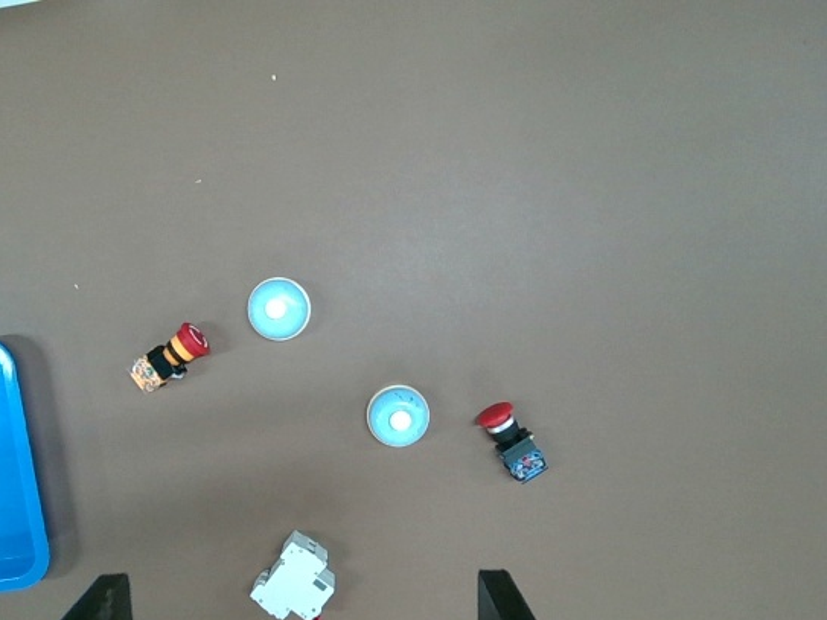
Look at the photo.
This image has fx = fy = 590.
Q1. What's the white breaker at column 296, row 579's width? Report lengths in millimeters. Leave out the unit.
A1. 67

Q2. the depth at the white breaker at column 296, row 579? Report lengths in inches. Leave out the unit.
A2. 23.5

